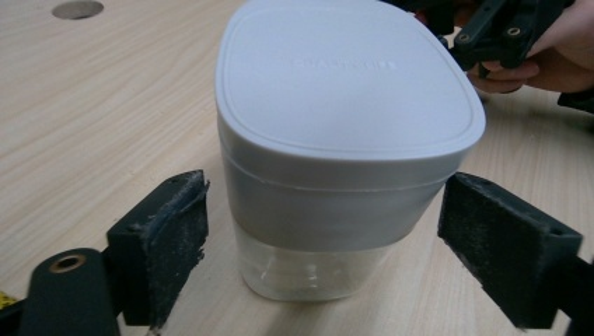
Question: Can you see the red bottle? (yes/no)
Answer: no

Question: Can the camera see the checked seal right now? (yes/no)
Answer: no

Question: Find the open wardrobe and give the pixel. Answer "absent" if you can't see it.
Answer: absent

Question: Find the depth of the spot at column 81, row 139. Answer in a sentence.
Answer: The spot at column 81, row 139 appears at a camera distance of 21.2 centimetres.

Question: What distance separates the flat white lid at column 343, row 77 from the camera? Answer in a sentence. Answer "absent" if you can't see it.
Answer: Relative to the camera, the flat white lid at column 343, row 77 sits at a depth of 9.5 centimetres.

